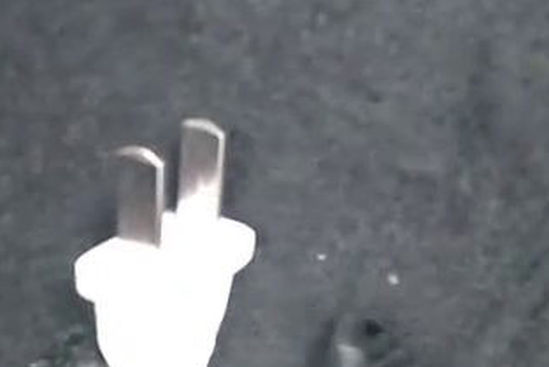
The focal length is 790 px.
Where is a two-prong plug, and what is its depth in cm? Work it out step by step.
Location: (158, 294)
Edge pixels: (74, 265), (222, 320)
Size in the image = sqrt((222 - 74)**2 + (320 - 265)**2) = 158 px
Real size ~ 2.2 cm
Depth = focal length * real size / size in the image = 790 * 2.2 / 158 = 11.0 cm
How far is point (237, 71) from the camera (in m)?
0.104
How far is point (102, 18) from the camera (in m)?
0.101
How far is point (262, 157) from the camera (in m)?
0.108
